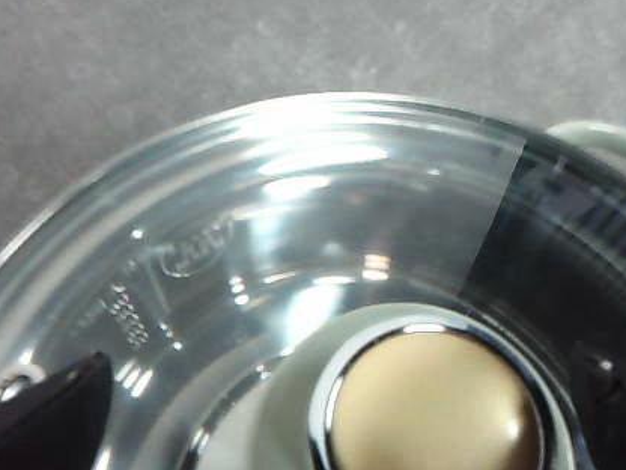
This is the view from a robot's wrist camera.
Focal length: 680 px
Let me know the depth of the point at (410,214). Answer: 9.5 inches
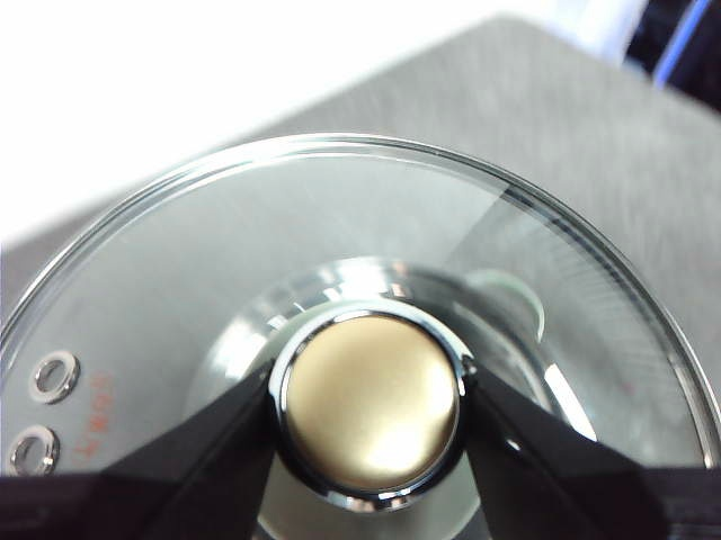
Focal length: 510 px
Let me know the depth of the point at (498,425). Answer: 3.8 inches
